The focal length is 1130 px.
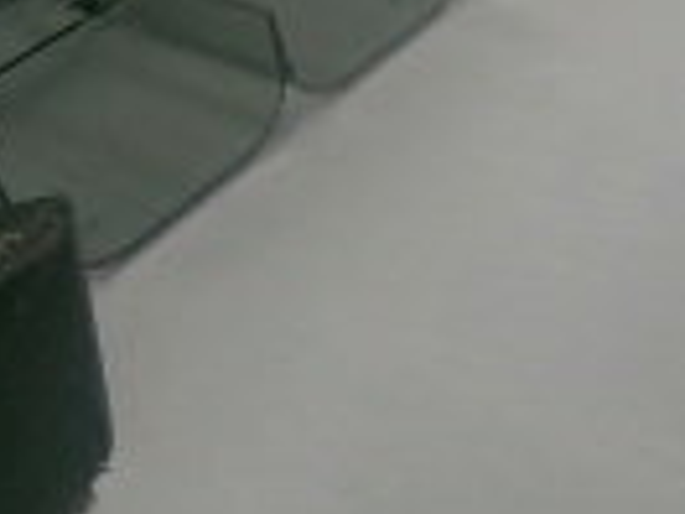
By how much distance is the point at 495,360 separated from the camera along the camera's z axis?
0.583 ft

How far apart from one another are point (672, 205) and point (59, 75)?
0.359 feet

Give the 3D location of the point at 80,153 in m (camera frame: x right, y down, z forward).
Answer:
(-0.045, -0.019, 0.214)

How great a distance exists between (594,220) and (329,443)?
0.062 meters

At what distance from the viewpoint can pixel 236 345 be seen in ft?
0.635

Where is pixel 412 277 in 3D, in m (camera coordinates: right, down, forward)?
(0.013, 0.004, 0.196)

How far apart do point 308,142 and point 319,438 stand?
0.077 metres

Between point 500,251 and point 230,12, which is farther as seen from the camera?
point 230,12

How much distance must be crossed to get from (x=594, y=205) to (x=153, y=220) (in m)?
0.083

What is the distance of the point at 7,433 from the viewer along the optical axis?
0.081 metres

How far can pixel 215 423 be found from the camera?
0.597 ft

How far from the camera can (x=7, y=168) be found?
207 mm

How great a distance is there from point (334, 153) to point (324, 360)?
0.056 metres

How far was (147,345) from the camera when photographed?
19.8 centimetres

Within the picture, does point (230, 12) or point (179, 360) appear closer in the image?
point (179, 360)

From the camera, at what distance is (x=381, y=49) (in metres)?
0.252

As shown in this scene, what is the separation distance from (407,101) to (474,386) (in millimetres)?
81

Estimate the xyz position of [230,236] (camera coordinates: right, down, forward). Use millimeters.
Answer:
(-19, -4, 215)

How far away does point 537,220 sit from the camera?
20.0cm

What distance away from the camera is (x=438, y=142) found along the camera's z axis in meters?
0.223
